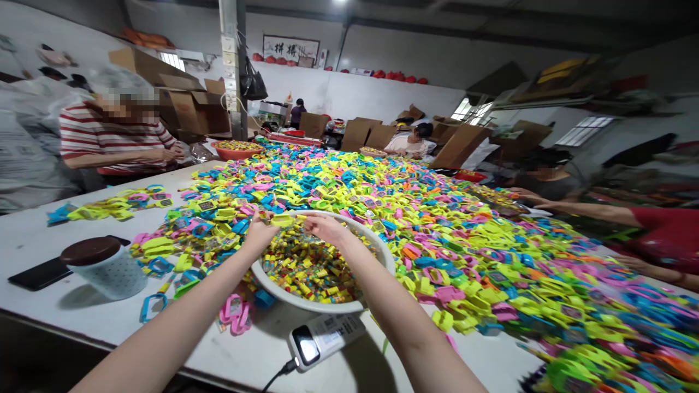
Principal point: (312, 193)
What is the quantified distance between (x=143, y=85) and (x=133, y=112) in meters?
0.63

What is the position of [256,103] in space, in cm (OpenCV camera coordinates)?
(-74.8, -159.5, 226.1)

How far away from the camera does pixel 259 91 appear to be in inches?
49.17

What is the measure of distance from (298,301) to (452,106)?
8028 mm

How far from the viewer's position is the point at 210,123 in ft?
5.60

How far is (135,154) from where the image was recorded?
827mm

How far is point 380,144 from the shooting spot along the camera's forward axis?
317.0 cm

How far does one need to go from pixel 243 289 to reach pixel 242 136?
155.2 cm

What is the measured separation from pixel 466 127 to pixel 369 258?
6.573 ft

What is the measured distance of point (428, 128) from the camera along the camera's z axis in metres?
2.01

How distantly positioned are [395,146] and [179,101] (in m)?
2.36

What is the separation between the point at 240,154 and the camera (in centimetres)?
124.2

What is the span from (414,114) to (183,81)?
15.307 ft

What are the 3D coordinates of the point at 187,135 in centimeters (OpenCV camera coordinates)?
(-133.5, -82.3, 181.3)

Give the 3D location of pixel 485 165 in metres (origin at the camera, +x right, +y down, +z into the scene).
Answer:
(3.851, -0.831, 3.774)

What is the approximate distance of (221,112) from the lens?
1944mm

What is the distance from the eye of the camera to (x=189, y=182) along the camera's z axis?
2.873 feet

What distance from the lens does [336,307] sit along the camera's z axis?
0.29 m
